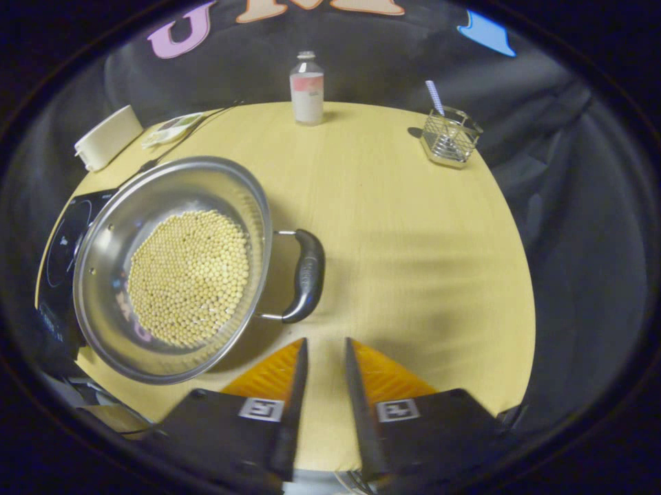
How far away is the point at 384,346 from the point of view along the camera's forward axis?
7.38 inches

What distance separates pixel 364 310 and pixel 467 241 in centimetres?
17.4

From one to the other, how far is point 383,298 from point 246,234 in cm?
16.5

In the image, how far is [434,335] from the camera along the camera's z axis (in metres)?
0.192

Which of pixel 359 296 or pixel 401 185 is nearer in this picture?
pixel 359 296

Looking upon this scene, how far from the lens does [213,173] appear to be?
0.209 meters

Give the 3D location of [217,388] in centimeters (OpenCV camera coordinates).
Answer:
(-11.4, 15.9, 15.6)

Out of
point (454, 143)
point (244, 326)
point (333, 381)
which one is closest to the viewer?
point (244, 326)

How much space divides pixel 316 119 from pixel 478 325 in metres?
0.480

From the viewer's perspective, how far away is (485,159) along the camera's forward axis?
52.6 centimetres

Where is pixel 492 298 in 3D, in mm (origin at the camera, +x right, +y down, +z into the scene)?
(199, 70, 211)

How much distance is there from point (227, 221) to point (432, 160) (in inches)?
13.30

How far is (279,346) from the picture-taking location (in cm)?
18.7

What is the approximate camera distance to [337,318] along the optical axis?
20.3 centimetres

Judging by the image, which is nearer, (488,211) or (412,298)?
(412,298)

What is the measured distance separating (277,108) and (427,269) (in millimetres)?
547

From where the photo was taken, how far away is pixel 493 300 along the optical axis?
0.210 m

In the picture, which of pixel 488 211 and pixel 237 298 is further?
pixel 488 211

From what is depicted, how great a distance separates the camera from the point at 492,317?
199 mm

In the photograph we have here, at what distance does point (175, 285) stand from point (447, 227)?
1.138 ft

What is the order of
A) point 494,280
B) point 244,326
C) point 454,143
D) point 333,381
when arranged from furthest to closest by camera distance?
1. point 454,143
2. point 494,280
3. point 333,381
4. point 244,326

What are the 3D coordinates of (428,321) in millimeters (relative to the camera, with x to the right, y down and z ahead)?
(102, 86, 200)

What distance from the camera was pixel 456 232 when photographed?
259 millimetres
